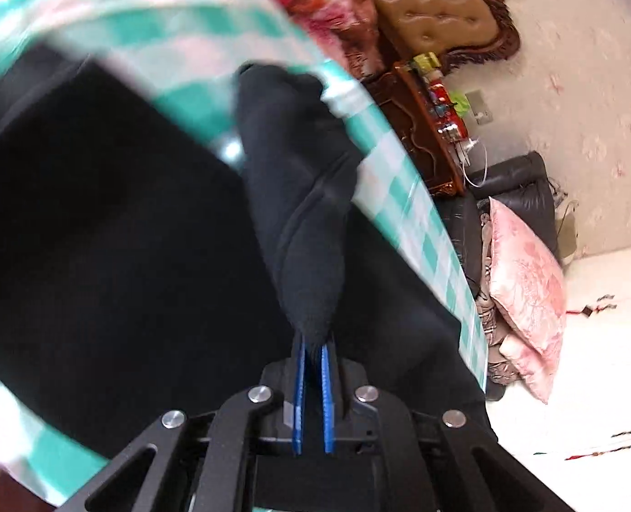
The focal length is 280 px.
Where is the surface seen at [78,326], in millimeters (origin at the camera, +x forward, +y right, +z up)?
(111, -132, -37)

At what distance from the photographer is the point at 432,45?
0.917 m

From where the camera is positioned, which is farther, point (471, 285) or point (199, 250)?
point (471, 285)

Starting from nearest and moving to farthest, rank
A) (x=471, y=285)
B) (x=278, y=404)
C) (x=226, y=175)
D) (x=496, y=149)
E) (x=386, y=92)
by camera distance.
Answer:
(x=278, y=404), (x=226, y=175), (x=471, y=285), (x=386, y=92), (x=496, y=149)

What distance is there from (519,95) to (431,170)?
70.1 cm

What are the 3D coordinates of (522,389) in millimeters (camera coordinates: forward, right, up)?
(997, 1033, -643)

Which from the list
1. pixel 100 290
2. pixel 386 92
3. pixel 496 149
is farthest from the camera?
pixel 496 149

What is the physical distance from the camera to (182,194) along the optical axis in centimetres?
17.6

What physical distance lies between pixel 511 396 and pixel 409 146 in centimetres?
126.3

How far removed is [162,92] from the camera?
184 millimetres

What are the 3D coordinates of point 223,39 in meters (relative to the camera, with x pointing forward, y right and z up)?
(0.247, -0.109, 0.259)

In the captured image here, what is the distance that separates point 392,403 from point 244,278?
0.464 ft

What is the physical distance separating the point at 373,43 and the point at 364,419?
1.172 meters

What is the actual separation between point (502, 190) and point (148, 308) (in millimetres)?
1348

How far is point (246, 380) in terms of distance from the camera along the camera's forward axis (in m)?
0.172

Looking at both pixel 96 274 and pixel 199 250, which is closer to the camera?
pixel 96 274

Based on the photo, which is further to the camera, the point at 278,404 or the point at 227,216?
the point at 227,216

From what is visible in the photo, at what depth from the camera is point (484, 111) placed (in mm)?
1084

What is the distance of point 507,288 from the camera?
0.725m

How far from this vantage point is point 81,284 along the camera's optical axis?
118 mm

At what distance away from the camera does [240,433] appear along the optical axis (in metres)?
0.061

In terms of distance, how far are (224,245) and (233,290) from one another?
0.033m

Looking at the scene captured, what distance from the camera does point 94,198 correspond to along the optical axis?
132mm
